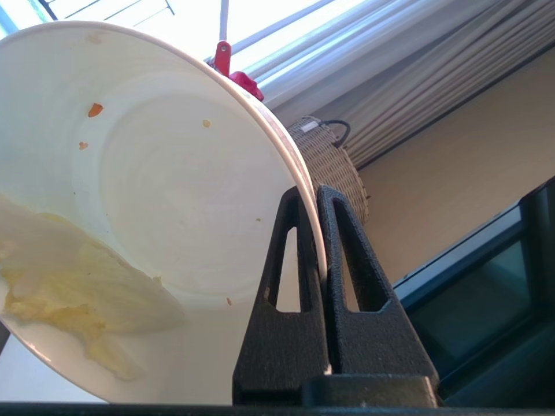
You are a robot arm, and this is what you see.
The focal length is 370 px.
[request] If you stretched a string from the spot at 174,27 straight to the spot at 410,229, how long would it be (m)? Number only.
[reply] 1.25
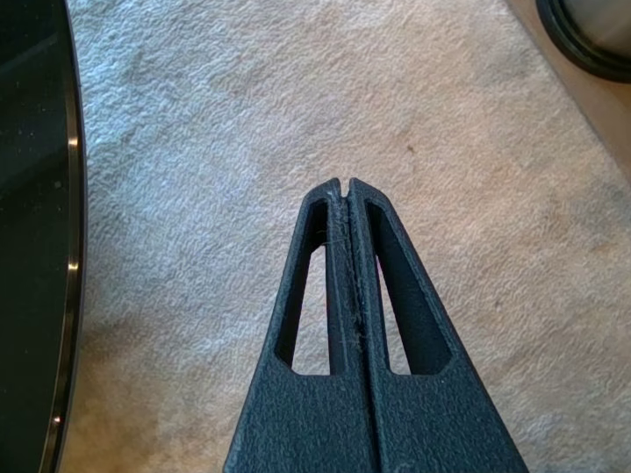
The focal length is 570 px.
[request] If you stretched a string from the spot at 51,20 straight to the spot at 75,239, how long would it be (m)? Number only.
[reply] 0.09
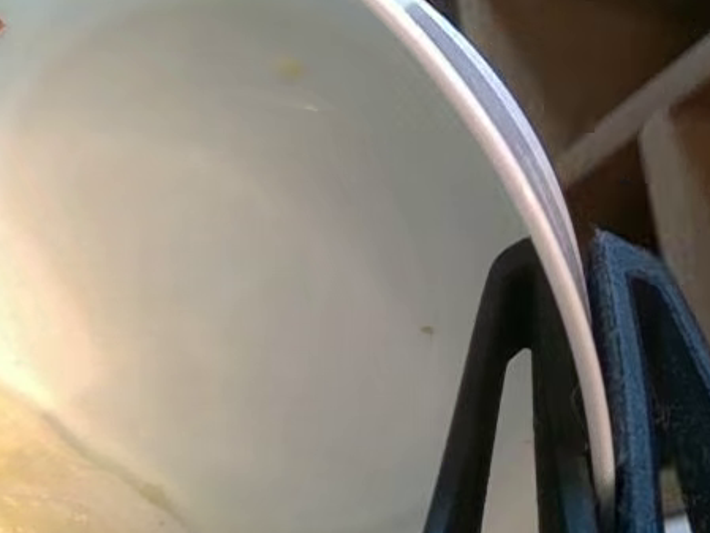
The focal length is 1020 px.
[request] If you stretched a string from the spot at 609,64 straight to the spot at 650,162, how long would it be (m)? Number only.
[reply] 0.22
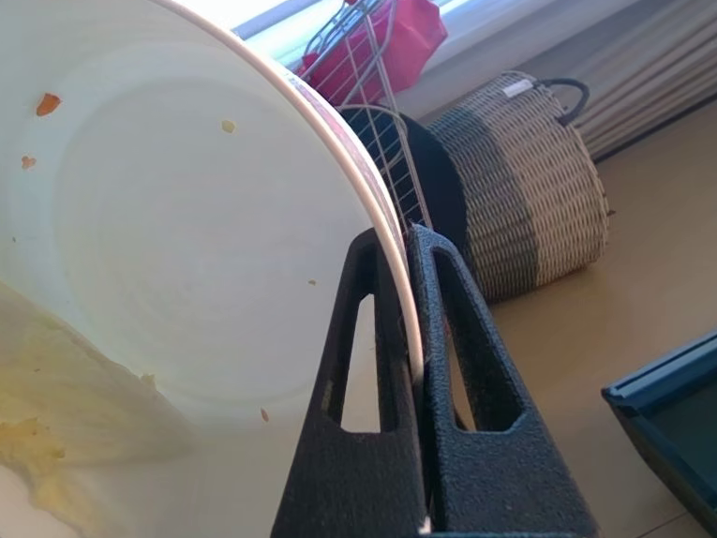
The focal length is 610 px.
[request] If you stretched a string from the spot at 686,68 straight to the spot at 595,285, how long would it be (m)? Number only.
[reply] 0.68
